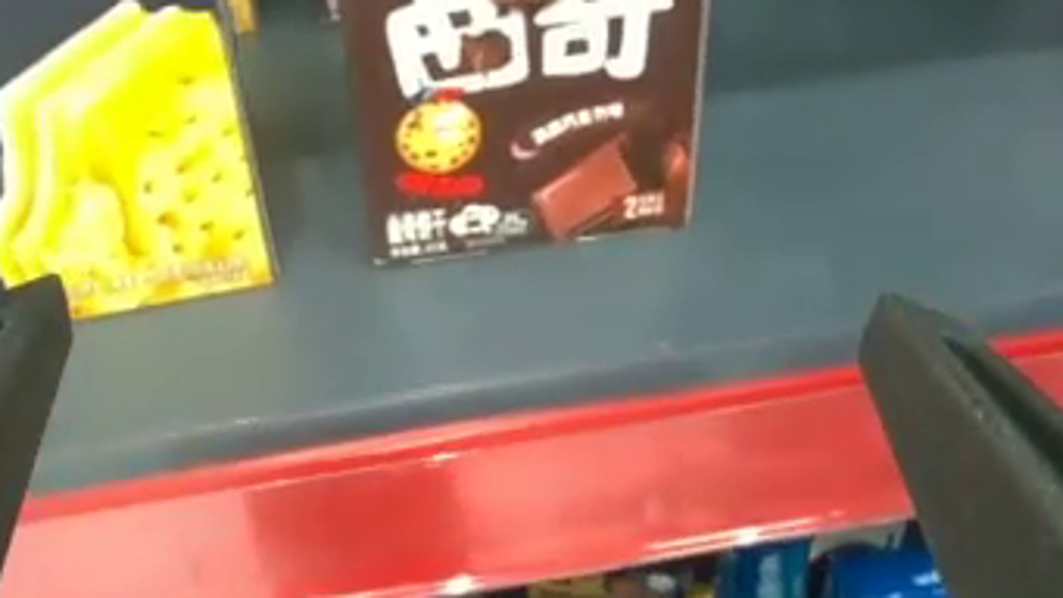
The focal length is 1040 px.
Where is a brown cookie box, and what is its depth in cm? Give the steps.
Location: (525, 10)
Opposite edges: (344, 35), (706, 35)
Apparent size = 706 - 344 = 362 px
Physical size ~ 9.2 cm
Distance from the camera = focal length * physical size / apparent size = 1040 * 9.2 / 362 = 26.4 cm
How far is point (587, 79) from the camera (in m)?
0.265
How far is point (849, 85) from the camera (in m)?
0.358
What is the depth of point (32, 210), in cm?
26.8
